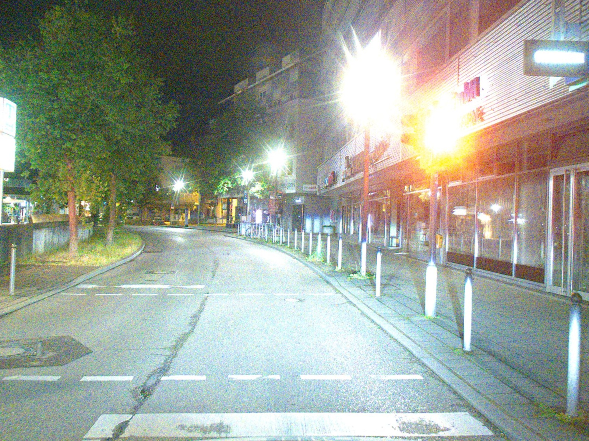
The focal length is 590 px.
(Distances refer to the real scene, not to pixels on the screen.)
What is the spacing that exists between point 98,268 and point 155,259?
5236 mm

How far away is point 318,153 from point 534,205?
1513 inches

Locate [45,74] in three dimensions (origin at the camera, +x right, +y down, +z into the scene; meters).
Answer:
(-6.63, -3.71, 15.69)

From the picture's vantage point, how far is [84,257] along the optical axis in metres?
18.5

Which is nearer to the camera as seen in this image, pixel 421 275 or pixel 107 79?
pixel 421 275

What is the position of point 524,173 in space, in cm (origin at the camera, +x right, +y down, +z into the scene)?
(535, -104, 1393)

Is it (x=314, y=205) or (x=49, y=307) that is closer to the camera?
(x=49, y=307)

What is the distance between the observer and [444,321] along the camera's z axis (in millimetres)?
8619

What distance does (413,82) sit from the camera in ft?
63.2

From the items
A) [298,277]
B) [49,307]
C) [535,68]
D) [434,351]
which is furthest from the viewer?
[298,277]

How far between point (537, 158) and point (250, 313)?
26.7 ft

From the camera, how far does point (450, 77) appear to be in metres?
14.7

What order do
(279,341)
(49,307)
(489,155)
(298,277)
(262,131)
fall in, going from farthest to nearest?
(262,131) > (489,155) > (298,277) > (49,307) > (279,341)

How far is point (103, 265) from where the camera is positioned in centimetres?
1669

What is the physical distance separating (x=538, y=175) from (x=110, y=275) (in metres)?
10.6

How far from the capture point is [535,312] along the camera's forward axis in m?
9.46

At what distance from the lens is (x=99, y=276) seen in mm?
14745

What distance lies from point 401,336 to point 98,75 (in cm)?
1262

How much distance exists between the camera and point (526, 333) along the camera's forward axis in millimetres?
7735

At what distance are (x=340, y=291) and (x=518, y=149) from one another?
23.1ft

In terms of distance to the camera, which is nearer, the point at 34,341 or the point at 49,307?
the point at 34,341

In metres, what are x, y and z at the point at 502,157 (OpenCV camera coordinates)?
(6.18, -1.78, 17.82)

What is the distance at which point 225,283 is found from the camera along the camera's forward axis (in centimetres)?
1360
